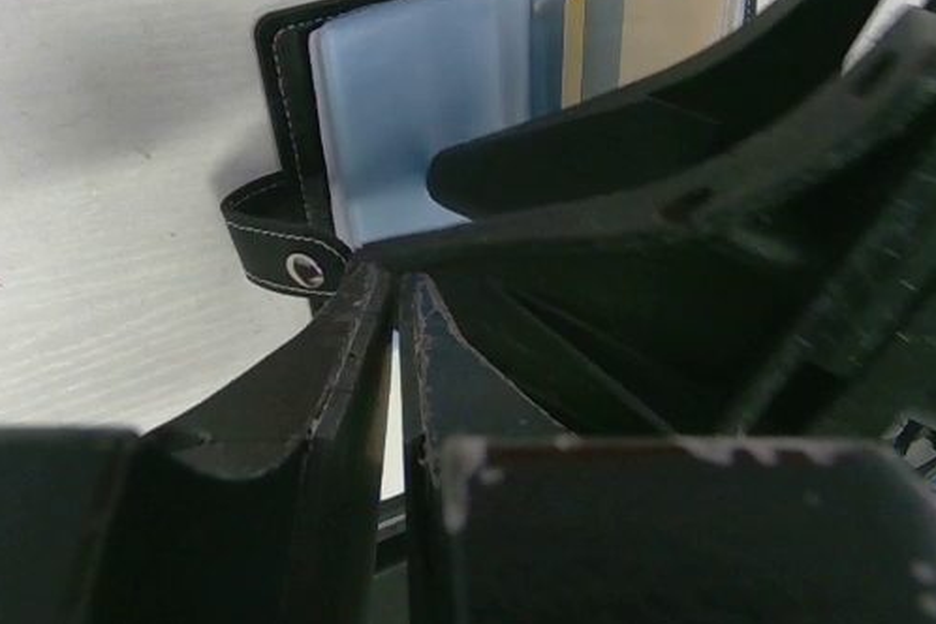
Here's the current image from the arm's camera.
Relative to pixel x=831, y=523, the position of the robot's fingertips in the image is higher.
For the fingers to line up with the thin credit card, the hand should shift 66 mm right.
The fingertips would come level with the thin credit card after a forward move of 102 mm.
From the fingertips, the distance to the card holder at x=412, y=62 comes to 77 mm.
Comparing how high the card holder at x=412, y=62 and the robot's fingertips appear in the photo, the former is higher.
